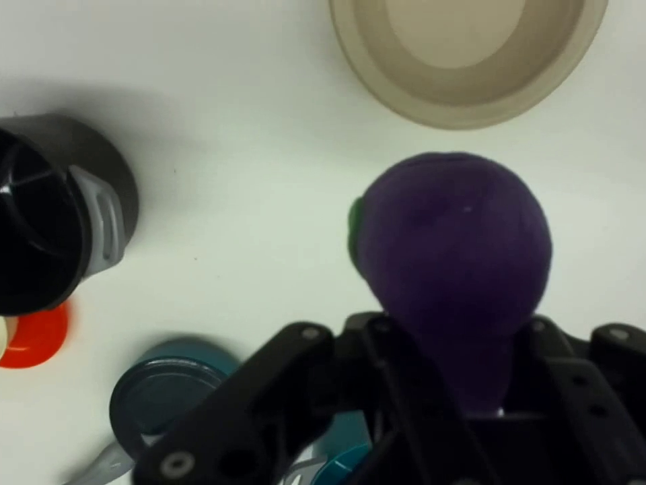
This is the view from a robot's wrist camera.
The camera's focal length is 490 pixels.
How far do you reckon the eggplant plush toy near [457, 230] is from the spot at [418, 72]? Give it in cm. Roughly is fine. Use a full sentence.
The distance of the eggplant plush toy near [457, 230] from the spot at [418, 72] is about 22 cm.
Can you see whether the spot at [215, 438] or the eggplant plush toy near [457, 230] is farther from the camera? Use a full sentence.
In terms of distance to the camera, between the spot at [215, 438] and the eggplant plush toy near [457, 230] the larger belongs to the eggplant plush toy near [457, 230].
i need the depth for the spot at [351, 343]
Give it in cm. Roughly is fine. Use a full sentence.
From the lens, the spot at [351, 343] is about 13 cm away.
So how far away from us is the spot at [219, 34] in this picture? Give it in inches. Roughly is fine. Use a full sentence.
From where the picture was taken, the spot at [219, 34] is about 13 in away.
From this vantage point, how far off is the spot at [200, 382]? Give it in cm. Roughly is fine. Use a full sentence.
The z-distance from the camera to the spot at [200, 382] is 37 cm.
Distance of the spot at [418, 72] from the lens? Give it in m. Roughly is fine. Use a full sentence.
From the viewpoint of this photo, the spot at [418, 72] is 0.31 m away.
